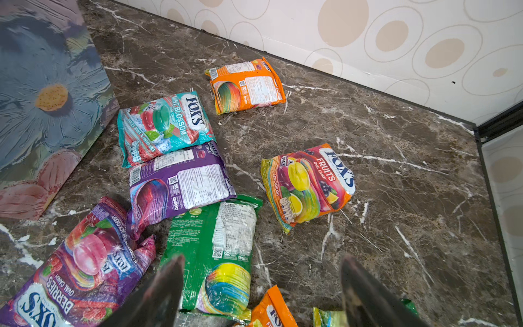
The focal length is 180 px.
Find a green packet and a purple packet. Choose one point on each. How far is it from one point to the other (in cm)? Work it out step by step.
Green packet: pixel (211, 234), depth ≈ 24.2 cm
Purple packet: pixel (180, 182), depth ≈ 25.6 cm
Gap in the image plane ≈ 7.9 cm
Depth gap = 25.6 - 24.2 = 1.4 cm
Distance = sqrt(gap in the image plane^2 + depth gap^2) = sqrt(7.9^2 + 1.4^2) = 8.0 cm
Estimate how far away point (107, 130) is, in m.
0.342
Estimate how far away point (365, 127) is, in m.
0.400
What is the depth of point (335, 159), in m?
0.304
